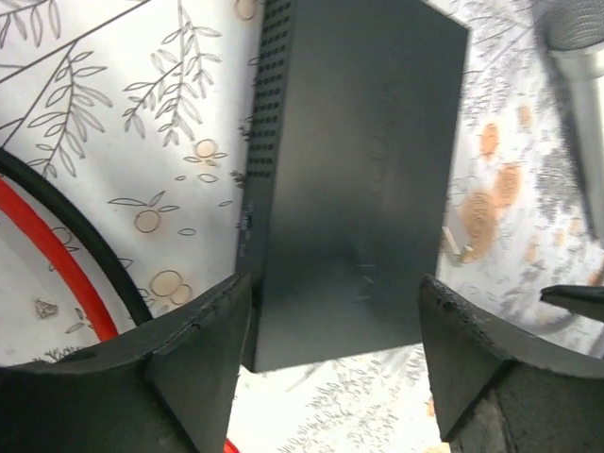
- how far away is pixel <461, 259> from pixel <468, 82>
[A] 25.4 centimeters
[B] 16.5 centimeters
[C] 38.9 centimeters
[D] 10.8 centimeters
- [D] 10.8 centimeters
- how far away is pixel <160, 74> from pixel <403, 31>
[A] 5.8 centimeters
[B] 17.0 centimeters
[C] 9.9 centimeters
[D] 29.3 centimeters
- [C] 9.9 centimeters
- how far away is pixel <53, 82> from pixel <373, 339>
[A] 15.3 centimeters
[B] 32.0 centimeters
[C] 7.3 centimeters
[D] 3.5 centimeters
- [A] 15.3 centimeters
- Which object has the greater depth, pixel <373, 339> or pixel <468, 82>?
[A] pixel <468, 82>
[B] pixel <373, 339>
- [A] pixel <468, 82>
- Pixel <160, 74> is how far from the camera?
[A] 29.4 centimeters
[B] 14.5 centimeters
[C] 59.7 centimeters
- [B] 14.5 centimeters
